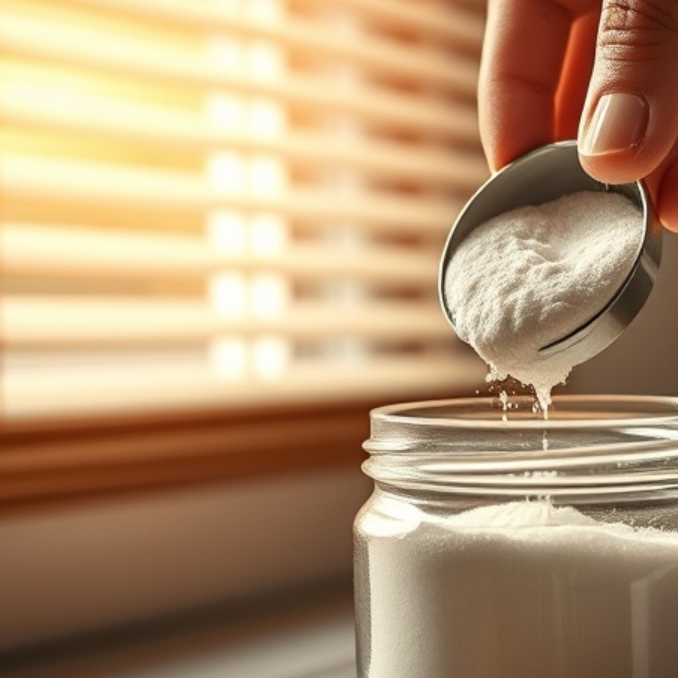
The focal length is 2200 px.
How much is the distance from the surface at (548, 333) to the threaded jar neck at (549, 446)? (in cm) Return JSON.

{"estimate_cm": 2.7}

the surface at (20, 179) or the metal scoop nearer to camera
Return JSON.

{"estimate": "metal scoop"}

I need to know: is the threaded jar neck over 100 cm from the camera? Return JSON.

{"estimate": false}

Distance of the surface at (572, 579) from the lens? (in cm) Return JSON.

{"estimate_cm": 43.0}

